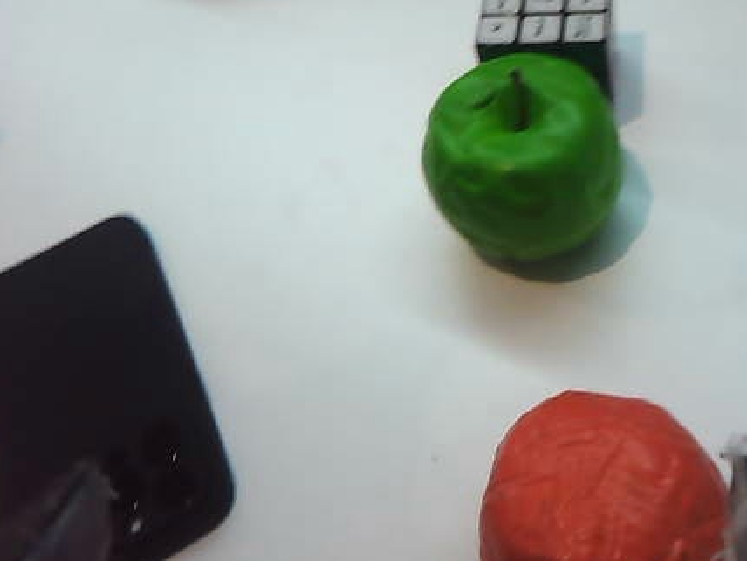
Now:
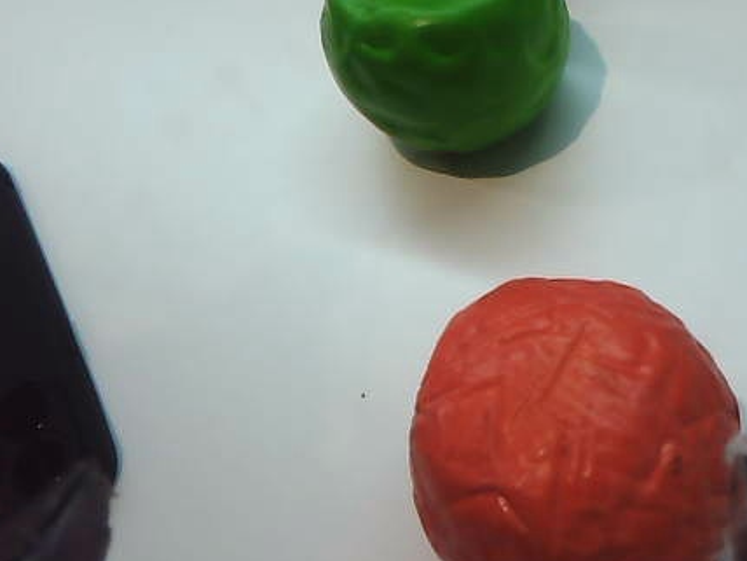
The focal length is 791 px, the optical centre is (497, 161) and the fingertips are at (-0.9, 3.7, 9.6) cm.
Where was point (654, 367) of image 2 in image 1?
[673, 480]
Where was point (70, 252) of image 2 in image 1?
[198, 309]
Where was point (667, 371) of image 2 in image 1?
[683, 484]
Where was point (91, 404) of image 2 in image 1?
[215, 444]
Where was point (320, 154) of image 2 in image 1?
[408, 247]
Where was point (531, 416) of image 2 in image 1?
[577, 508]
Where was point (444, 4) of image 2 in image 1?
[524, 153]
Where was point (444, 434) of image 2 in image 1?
[510, 512]
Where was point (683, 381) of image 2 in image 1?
[694, 493]
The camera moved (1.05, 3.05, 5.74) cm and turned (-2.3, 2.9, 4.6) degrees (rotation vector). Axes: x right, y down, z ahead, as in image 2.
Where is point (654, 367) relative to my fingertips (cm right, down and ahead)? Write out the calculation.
Same point in image 1: (673, 480)
Lens distortion: small
With the camera's turn undone = (673, 480) rotated by (2.3, -2.9, -4.6) degrees = (652, 427)
Disparity in y = 427 - 367 = 60 px
Pixels from centre = 427 - 161 = 266 px
Depth = (focal length * move down - pixels from centre * move ahead) / disparity = (791 * 3.05 - 266 * 5.74) / 60 = (2412.55 - 1526.84) / 60 = 885.71 / 60 = 14.8 cm
Right of the camera = (x - centre x) * depth / focal length = (654 - 497) * 14.8 / 791 = 2.9 cm
Down from the camera = (y - centre y) * depth / focal length = (367 - 161) * 14.8 / 791 = 3.9 cm
From the fingertips = (right, down, depth) - fingertips = (2.9, 3.9, 14.8) - (-0.9, 3.7, 9.6) = (3.8, 0.2, 5.2) cm
Would closing now pinch that exact spot? no
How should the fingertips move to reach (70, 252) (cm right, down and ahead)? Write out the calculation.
Same point in image 1: (198, 309)
Lens distortion: small
With the camera's turn undone = (198, 309) rotated by (2.3, -2.9, -4.6) degrees = (166, 304)
Disparity in x = 166 - 70 = 96 px
Pixels from centre = 166 - 497 = -331 px
Depth = (focal length * move right - pixels from centre * move ahead) / disparity = (791 * 1.05 - (-331) * 5.74) / 96 = (830.55 - (-1899.94)) / 96 = 2730.49 / 96 = 28.4 cm
Right of the camera = (x - centre x) * depth / focal length = (70 - 497) * 28.4 / 791 = -15.3 cm
Down from the camera = (y - centre y) * depth / focal length = (252 - 161) * 28.4 / 791 = 3.3 cm
From the fingertips = (right, down, depth) - fingertips = (-15.3, 3.3, 28.4) - (-0.9, 3.7, 9.6) = (-14.4, -0.4, 18.8) cm
Would closing now pinch that exact spot? no
